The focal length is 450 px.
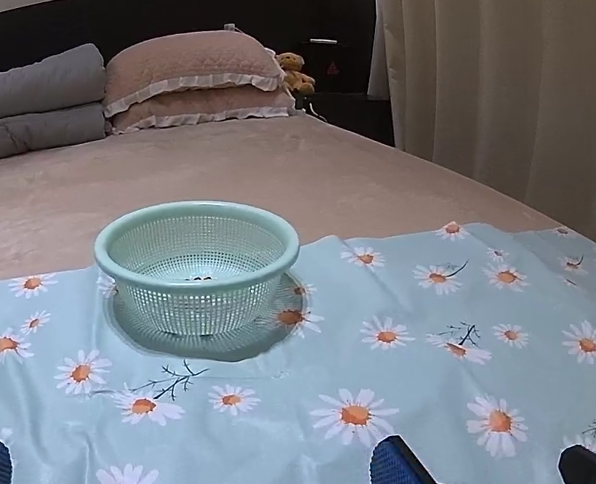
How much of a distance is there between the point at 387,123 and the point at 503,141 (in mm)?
675

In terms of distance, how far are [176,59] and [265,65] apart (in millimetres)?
325

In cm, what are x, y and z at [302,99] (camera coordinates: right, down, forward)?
(3.8, -56.1, 171.4)

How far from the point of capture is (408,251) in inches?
23.34

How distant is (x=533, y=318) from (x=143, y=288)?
42.0 cm

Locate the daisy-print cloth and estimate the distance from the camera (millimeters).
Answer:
(263,445), 300 millimeters

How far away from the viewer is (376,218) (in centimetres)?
70.9

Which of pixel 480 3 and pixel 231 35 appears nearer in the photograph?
pixel 480 3

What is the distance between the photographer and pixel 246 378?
1.221 feet

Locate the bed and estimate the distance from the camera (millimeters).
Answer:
[190, 184], 852 millimeters

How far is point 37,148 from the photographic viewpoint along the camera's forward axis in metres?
1.311

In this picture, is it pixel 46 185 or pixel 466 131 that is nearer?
pixel 46 185

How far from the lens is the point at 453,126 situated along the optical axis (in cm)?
166.7

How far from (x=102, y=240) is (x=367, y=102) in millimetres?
1760

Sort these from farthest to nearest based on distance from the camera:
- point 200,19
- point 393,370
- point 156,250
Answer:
point 200,19
point 156,250
point 393,370

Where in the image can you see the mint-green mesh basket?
[198,249]

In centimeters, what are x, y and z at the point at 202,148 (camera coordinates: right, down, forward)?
(-24.0, -24.8, 114.2)

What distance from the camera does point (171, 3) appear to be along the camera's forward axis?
1.705m

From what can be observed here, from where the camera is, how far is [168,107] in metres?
1.515

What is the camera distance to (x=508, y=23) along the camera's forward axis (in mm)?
1269

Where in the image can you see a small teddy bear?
[294, 71]
